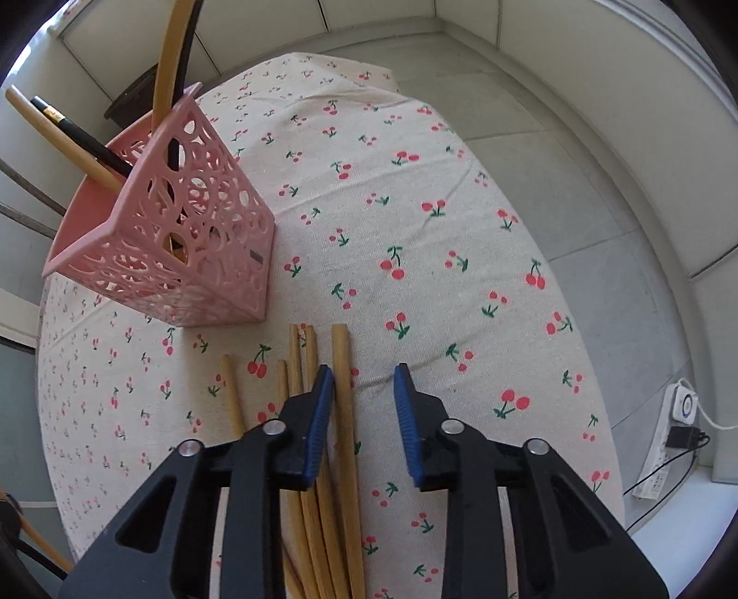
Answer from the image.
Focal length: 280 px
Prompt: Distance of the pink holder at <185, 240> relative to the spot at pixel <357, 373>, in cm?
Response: I'd say 9.4 cm.

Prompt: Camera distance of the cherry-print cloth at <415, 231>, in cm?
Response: Close to 14.7 cm.

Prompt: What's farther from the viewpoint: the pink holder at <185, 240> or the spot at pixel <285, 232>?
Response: That's the spot at pixel <285, 232>.

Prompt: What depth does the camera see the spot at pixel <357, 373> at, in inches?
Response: 5.1 in from the camera.

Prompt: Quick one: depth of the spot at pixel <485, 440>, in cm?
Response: That's 6.6 cm.

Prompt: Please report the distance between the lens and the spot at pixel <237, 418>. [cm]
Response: Roughly 13.2 cm from the viewpoint.

